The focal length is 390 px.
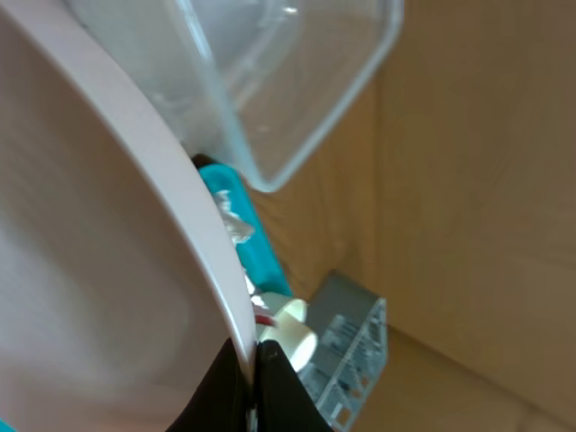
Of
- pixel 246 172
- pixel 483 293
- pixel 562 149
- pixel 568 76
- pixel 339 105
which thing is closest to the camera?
pixel 246 172

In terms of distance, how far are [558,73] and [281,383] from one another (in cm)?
49.2

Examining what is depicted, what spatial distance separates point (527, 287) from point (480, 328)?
0.251 m

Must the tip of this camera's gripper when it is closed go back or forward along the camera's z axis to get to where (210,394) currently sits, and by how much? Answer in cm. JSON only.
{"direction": "back", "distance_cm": 3.1}

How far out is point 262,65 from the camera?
341 millimetres

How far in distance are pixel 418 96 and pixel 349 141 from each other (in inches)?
4.22

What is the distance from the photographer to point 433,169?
64.0 centimetres

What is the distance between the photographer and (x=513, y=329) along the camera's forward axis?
86.8 cm

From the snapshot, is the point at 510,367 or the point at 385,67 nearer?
the point at 385,67

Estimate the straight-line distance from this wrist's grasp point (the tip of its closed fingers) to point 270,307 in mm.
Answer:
407

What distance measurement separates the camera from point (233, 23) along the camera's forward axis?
30.1cm

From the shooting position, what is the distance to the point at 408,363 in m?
1.225

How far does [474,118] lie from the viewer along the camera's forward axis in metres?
0.528

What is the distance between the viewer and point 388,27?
288mm

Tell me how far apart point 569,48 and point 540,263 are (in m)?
0.378

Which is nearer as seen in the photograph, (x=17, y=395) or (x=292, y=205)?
(x=17, y=395)

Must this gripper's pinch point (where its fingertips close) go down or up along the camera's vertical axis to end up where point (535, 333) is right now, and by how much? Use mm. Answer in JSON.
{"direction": "down", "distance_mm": 202}

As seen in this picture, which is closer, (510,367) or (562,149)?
(562,149)

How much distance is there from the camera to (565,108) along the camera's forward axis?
17.91 inches

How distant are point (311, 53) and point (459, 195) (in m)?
0.429

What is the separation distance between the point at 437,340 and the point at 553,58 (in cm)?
89.5

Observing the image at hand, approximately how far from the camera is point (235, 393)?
6.6cm

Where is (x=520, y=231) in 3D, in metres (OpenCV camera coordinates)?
(0.360, 0.023, 0.639)

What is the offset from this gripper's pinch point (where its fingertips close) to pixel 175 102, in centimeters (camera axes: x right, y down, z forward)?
(-7.2, -11.6, 18.2)

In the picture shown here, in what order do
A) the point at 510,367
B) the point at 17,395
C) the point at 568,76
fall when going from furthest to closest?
the point at 510,367, the point at 568,76, the point at 17,395

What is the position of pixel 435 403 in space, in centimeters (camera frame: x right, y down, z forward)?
(42.2, 54.4, 116.3)

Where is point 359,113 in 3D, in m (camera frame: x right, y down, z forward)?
(0.100, -0.146, 0.568)
